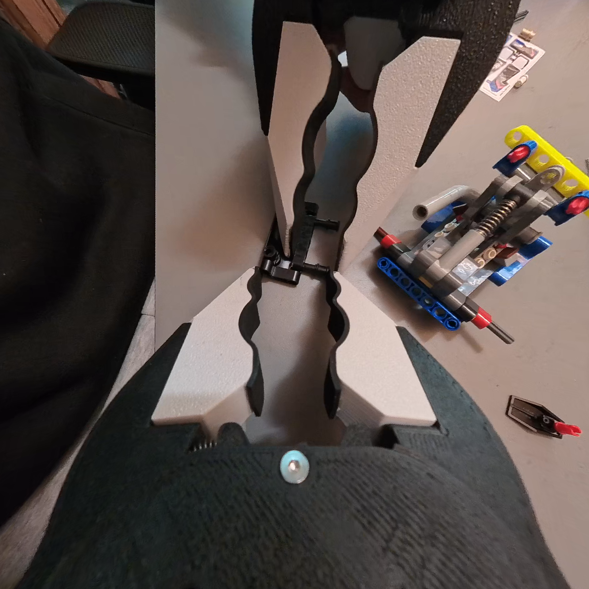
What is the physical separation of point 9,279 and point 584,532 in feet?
1.05

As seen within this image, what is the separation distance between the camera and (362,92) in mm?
142

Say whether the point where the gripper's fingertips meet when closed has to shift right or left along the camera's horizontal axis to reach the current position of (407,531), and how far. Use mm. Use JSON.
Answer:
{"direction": "right", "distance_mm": 19}

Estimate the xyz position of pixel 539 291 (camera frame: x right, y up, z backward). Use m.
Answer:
(0.159, 0.002, -0.160)

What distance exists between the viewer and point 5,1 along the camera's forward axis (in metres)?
0.44

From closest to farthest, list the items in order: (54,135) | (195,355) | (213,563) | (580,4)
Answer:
(213,563) < (195,355) < (54,135) < (580,4)

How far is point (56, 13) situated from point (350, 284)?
2.960 ft

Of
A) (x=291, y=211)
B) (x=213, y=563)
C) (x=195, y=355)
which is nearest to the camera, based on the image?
(x=213, y=563)

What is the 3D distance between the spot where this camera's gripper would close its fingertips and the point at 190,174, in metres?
0.10

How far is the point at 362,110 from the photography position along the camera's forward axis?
6.15 inches

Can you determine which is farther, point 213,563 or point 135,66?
point 135,66

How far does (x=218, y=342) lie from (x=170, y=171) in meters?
0.15

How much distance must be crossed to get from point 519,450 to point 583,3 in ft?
1.37

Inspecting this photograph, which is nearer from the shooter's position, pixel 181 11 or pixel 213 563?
pixel 213 563

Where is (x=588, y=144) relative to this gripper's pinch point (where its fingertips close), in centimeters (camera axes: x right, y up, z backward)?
(23.2, 10.4, -4.3)

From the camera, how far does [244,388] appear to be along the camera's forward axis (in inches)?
2.72

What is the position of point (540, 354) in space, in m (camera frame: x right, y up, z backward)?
(0.149, -0.036, -0.149)

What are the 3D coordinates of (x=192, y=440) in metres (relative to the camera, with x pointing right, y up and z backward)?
(-0.024, -0.035, -0.058)

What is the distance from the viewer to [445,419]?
0.06 metres

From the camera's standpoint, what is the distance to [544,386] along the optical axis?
0.14 meters

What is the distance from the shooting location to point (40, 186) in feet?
0.47

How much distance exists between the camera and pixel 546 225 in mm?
173

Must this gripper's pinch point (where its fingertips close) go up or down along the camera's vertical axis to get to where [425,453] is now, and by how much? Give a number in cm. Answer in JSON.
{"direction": "down", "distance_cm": 5.0}

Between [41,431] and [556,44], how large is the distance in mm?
499

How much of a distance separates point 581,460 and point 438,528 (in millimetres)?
168

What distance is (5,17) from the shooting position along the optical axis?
0.45 m

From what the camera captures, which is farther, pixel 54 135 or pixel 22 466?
pixel 54 135
